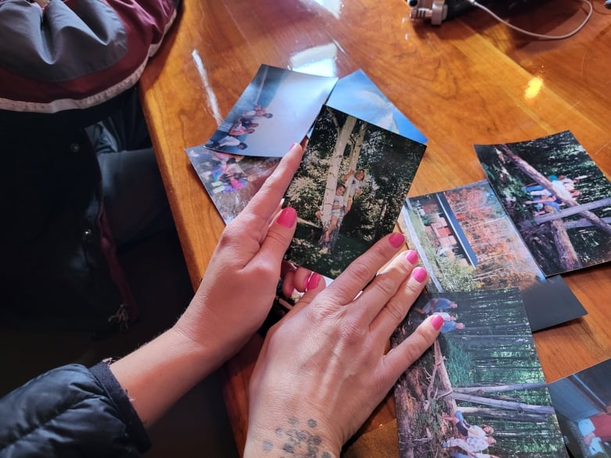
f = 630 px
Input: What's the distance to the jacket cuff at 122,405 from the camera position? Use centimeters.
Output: 52.4 cm.
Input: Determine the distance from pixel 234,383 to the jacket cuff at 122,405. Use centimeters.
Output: 9.4 cm.
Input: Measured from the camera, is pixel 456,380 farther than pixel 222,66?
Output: No.
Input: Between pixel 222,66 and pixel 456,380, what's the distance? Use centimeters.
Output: 46.1 cm.
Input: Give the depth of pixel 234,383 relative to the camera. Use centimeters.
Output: 54.5 cm.
